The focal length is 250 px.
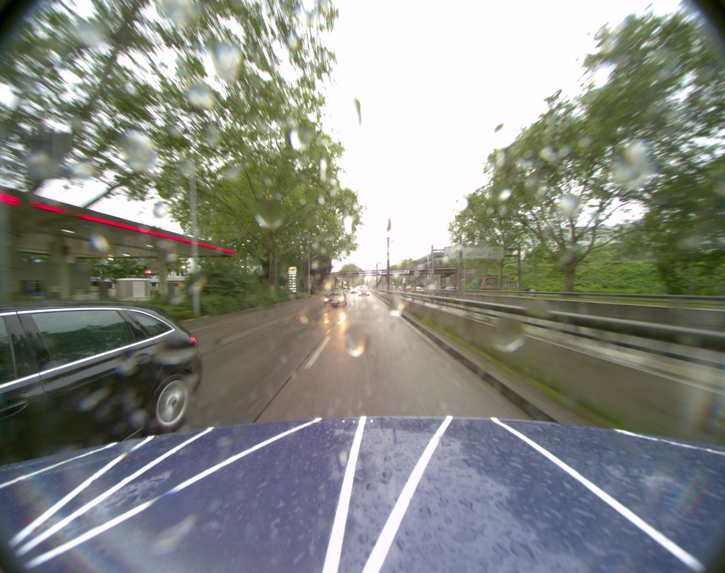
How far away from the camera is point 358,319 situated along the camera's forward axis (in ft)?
43.4

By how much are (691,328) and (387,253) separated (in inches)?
844

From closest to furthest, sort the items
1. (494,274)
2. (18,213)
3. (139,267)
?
(18,213) → (139,267) → (494,274)

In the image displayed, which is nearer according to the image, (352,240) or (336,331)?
(336,331)

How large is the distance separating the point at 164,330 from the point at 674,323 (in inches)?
541

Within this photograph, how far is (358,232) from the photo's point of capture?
184 ft

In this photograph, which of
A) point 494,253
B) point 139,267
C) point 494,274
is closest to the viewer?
point 494,253

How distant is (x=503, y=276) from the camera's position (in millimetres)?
44970

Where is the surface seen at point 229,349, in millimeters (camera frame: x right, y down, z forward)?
(-3978, 1785, 7543)

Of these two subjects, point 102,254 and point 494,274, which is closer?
point 102,254

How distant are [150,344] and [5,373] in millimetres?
1076

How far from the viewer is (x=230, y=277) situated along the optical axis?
17135 mm

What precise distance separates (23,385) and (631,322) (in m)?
14.9

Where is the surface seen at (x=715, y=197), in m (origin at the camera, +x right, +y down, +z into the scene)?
(22.46, -5.84, 16.24)

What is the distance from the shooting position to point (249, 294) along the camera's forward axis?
20479 mm

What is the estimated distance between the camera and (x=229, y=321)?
1259 centimetres

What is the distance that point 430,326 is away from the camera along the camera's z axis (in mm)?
8577

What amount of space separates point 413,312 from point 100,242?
2268 centimetres

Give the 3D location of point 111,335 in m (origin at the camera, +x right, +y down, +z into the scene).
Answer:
(-2.44, 0.45, 2.46)

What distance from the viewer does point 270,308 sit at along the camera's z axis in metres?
19.1

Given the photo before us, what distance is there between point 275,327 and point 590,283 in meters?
55.5

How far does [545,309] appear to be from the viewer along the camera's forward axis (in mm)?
14376
